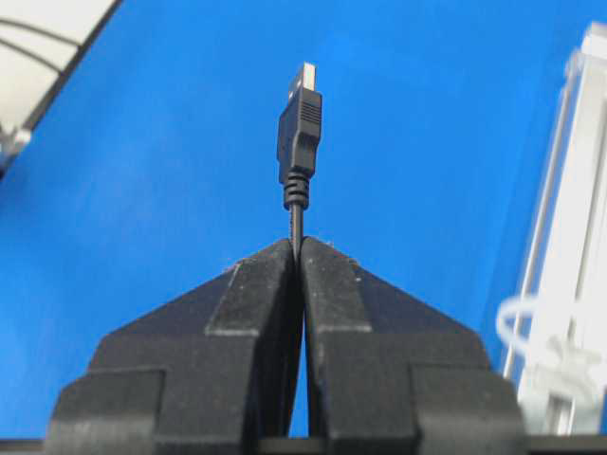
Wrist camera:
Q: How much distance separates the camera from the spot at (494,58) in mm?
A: The camera sees the spot at (494,58) at a depth of 309 mm.
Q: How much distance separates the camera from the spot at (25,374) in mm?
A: The camera sees the spot at (25,374) at a depth of 230 mm.
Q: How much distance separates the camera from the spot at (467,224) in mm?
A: The camera sees the spot at (467,224) at a depth of 266 mm.
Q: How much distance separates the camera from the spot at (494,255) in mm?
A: The camera sees the spot at (494,255) at a depth of 260 mm.
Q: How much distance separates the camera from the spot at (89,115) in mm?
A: The camera sees the spot at (89,115) at a depth of 284 mm.
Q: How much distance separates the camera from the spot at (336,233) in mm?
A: The camera sees the spot at (336,233) at a depth of 262 mm.
